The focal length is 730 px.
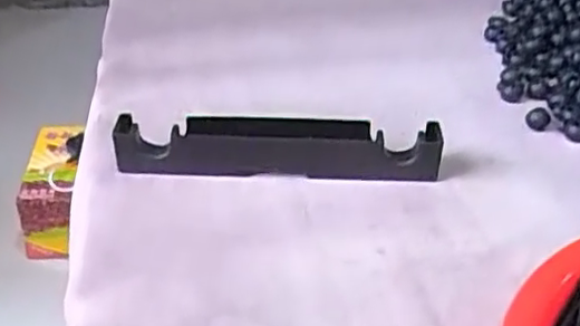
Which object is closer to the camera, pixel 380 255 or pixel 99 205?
pixel 380 255

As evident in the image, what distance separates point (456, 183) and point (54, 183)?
812 millimetres

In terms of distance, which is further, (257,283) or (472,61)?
(472,61)

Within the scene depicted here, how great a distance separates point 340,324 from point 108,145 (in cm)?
20.9

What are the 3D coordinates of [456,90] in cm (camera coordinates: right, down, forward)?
(12.5, -5.4, 54.9)

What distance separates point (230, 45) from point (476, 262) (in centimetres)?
28.8

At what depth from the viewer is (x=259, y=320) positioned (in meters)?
0.35

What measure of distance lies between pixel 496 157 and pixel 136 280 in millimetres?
243

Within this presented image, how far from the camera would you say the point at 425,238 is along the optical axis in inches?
15.88

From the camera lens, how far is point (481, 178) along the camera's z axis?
456 mm

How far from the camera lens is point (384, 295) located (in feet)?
1.20

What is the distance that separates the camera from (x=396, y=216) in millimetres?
421

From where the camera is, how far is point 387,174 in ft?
1.48

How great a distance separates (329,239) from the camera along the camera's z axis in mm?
404

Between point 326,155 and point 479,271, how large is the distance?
0.11 meters

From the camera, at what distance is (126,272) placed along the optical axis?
1.247 ft

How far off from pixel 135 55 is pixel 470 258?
0.32 meters

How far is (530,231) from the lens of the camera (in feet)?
1.36

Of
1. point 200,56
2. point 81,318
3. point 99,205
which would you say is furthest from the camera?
point 200,56

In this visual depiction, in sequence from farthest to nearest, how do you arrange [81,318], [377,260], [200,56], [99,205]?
[200,56]
[99,205]
[377,260]
[81,318]

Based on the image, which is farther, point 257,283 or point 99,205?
point 99,205

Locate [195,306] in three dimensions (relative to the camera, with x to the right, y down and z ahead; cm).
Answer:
(-4.6, 7.0, 35.6)

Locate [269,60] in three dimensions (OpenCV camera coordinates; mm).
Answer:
(-17, -83, 593)
